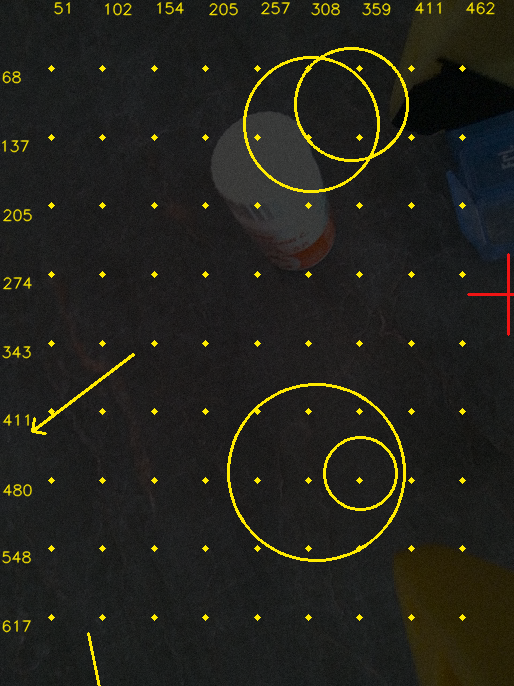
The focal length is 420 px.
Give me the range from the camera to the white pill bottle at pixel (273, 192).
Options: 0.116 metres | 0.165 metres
0.165 metres
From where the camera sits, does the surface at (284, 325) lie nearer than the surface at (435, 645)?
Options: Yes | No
No
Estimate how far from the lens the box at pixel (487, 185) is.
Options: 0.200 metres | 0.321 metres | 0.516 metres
0.200 metres
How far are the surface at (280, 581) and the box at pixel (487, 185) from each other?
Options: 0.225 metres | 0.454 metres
0.225 metres
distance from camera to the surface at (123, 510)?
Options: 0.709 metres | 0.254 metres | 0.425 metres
0.254 metres
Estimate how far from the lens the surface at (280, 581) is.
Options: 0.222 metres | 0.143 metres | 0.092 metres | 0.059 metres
0.222 metres
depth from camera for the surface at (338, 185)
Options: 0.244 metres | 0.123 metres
0.244 metres
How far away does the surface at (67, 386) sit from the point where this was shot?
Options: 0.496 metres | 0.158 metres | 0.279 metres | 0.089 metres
0.279 metres
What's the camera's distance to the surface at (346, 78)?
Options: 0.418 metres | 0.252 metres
0.252 metres
